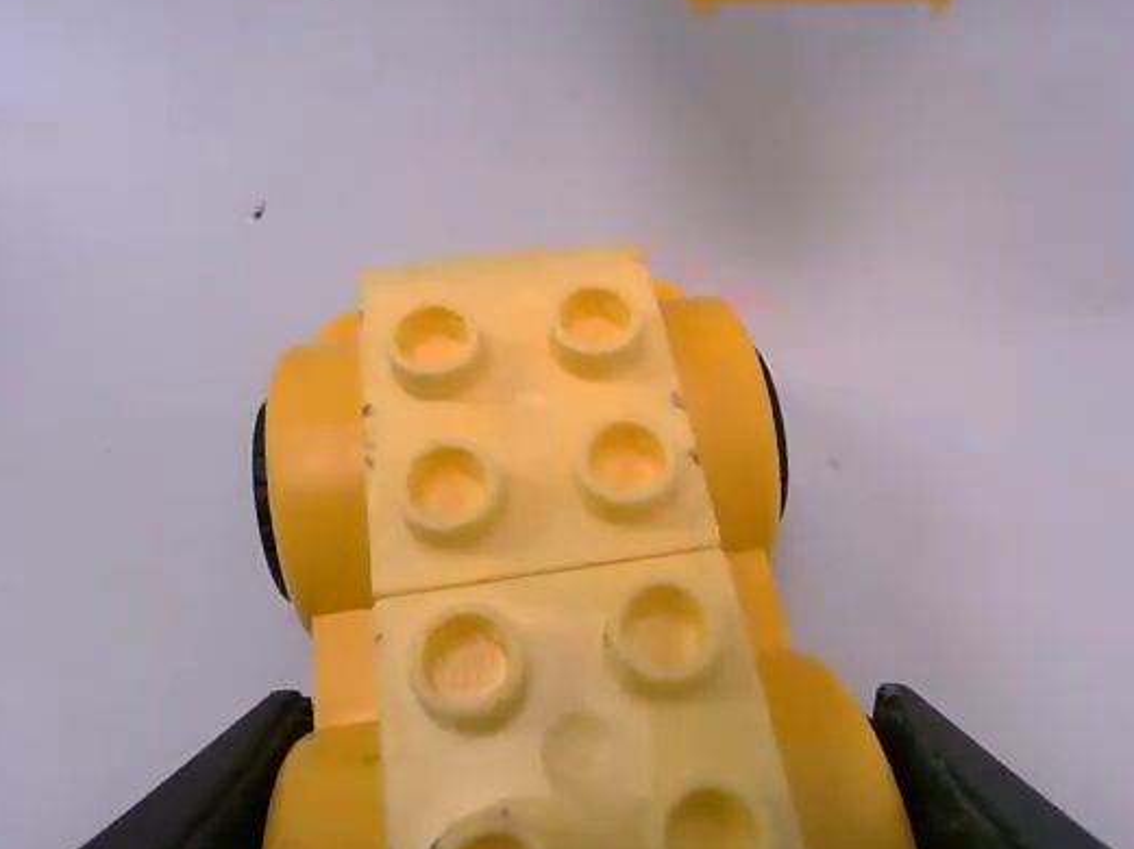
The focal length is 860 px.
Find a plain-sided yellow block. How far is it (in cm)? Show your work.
Location: (584, 776)
Opposite edges: (384, 765), (776, 744)
Span in the image = √((776 − 384)² + (765 − 744)²) = 393 px
Real span ≈ 3.3 cm
Distance = focal length × real span / span in the image = 860 × 3.3 / 393 = 7.2 cm
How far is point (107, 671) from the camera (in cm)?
11.3
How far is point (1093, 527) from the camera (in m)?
0.122
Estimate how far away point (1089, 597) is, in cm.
11.7
